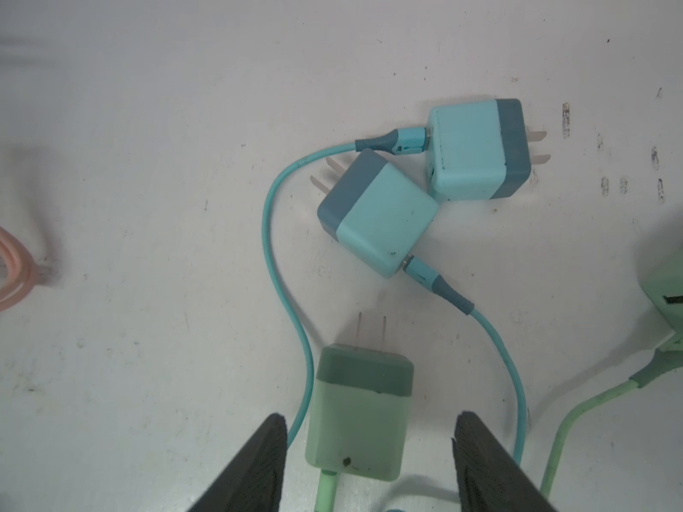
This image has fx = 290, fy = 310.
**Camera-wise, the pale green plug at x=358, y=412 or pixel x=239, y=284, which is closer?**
the pale green plug at x=358, y=412

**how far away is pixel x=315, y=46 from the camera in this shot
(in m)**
about 0.190 meters

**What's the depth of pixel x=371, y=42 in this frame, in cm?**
about 18.6 centimeters

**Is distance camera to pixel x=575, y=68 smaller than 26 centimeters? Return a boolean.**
true

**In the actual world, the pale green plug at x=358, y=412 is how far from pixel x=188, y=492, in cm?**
about 9.7 centimeters

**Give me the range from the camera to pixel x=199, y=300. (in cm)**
about 15.9 centimeters

